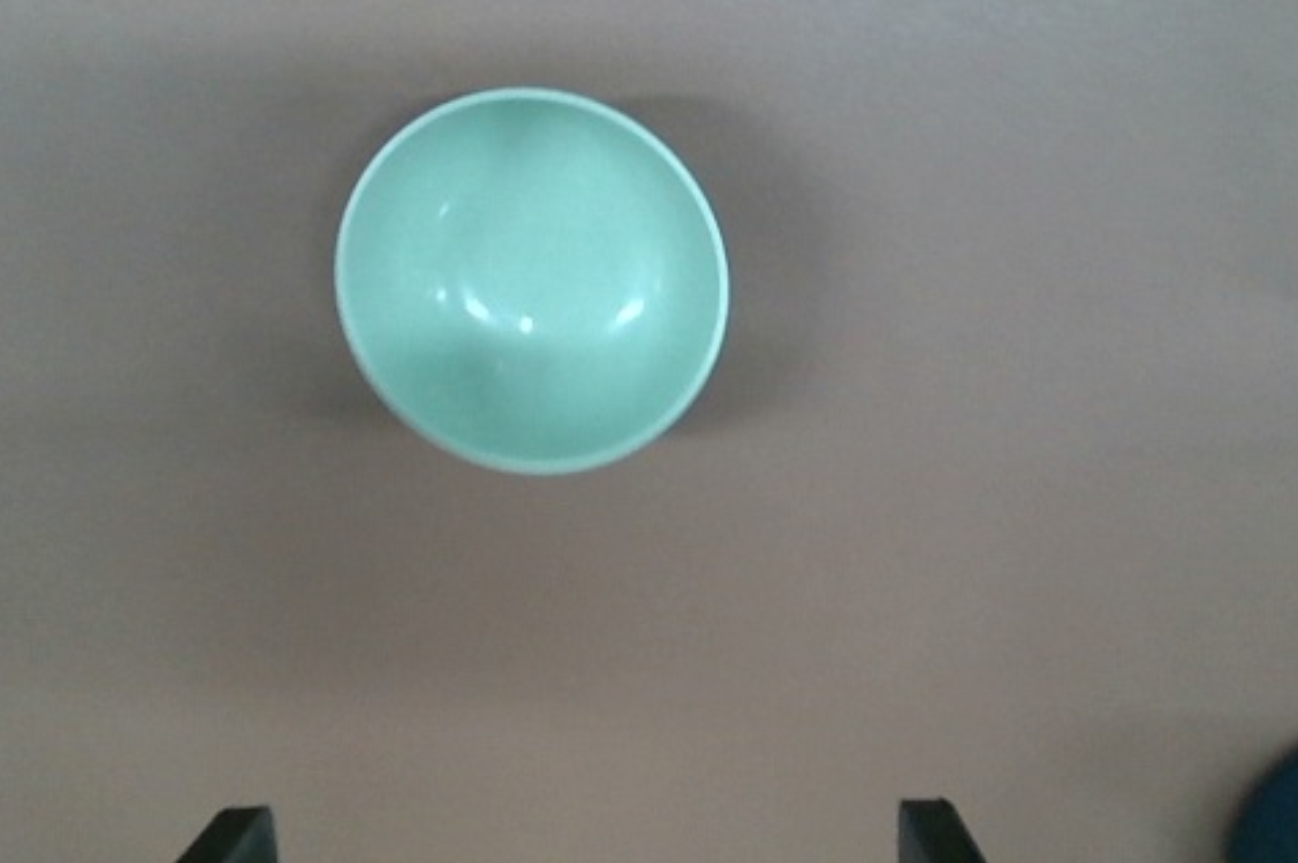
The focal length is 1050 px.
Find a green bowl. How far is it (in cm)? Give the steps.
Location: (530, 259)
Edge pixels: (338, 282), (726, 282)
Apparent span = 726 − 338 = 388 px
Physical span ≈ 13.6 cm
Distance from the camera = focal length × physical span ÷ apparent span = 1050 × 13.6 ÷ 388 = 36.8 cm
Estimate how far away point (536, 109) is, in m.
0.355
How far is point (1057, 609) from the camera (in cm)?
46.0
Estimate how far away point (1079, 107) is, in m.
0.379
